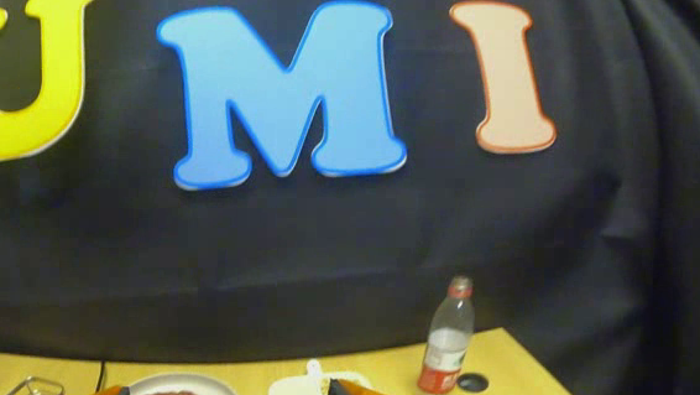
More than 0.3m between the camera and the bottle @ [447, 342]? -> yes
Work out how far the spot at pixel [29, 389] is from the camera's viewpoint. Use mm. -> I'd estimate 367mm.
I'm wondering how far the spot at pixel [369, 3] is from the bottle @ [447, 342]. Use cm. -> My estimate is 58.9cm.
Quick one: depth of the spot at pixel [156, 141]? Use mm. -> 530mm.
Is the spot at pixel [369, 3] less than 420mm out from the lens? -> no
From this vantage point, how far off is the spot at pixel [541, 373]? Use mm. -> About 582mm from the camera.
